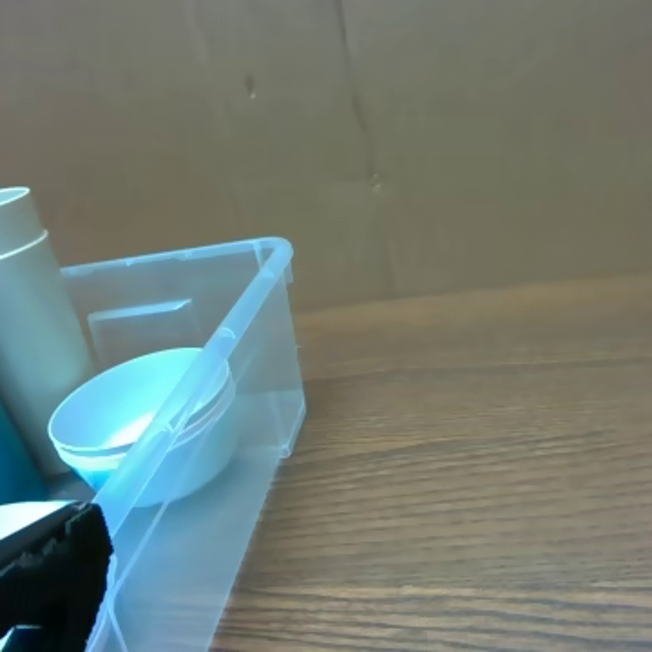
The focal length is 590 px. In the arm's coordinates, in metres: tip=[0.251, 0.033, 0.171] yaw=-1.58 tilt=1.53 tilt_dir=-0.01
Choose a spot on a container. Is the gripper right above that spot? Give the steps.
Container: pixel (196, 297)
Going straight down, the gripper lands: below the picture
Gap right in the picture ≈ -0.162 m
Gap up in the picture ≈ 0.354 m
Picture right, in the arm's axes = (cos(yaw), sin(yaw)) = (cos(-1.58), sin(-1.58)) = (-0.009, -1.000)
Picture up, in the arm's axes = (-sin(yaw), cos(yaw)) = (1.000, -0.009)
Move = gap right · picture right + gap up · picture up = -0.162 · (-0.009, -1.000) + 0.354 · (1.000, -0.009) = (0.355, 0.159) m
New position = tip + move = (0.251, 0.033) + (0.355, 0.159) = (0.606, 0.192) m
Distance to move = √(0.355² + 0.159²) = 0.389 m
Lined up (within 0.02 m)? 0.389 ≥ 0.02, so no
